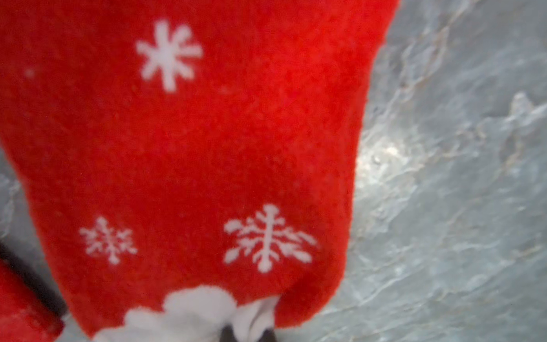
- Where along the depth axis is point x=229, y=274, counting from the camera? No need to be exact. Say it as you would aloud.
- Seventy-nine millimetres.
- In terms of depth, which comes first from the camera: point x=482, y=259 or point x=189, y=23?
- Point x=189, y=23.
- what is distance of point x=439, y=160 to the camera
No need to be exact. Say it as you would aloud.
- Eighty millimetres.
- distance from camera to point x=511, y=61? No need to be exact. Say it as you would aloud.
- Seventy-three millimetres.
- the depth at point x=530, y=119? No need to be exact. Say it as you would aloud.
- Seventy-nine millimetres.
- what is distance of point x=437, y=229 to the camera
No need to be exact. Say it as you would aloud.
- Eighty-eight millimetres.
